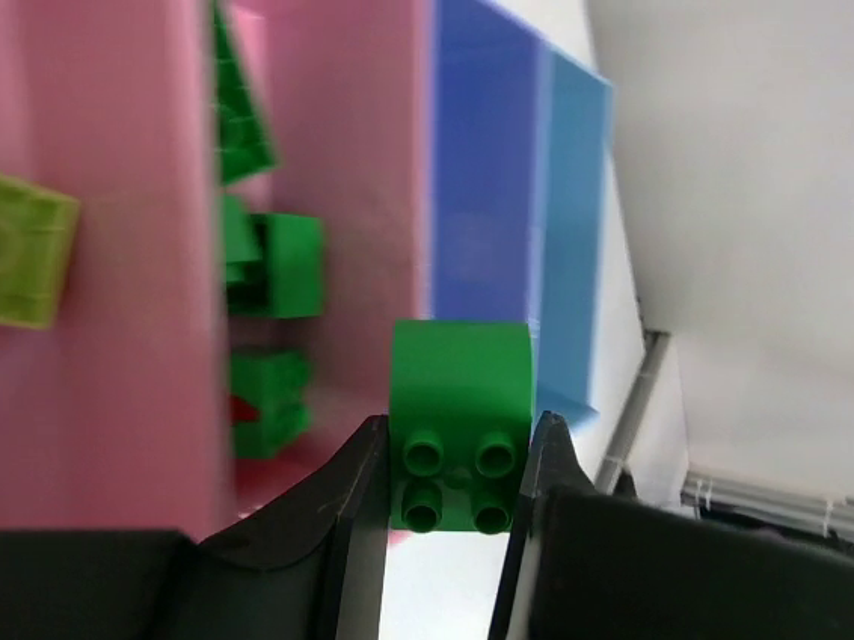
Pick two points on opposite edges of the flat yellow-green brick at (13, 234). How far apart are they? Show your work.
True size ~ 3.2 cm
Opposite edges: (1, 323), (21, 179)
Apparent size = sqrt((21 - 1)**2 + (323 - 179)**2) = 145 px
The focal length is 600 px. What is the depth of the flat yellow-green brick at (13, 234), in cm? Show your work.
Depth = focal length * true size / apparent size = 600 * 3.2 / 145 = 13.2 cm
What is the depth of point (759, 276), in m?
0.591
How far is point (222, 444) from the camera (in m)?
0.129
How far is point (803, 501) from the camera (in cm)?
79.7
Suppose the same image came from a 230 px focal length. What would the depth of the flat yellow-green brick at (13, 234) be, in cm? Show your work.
Depth = focal length * true size / apparent size = 230 * 3.2 / 145 = 5.1 cm
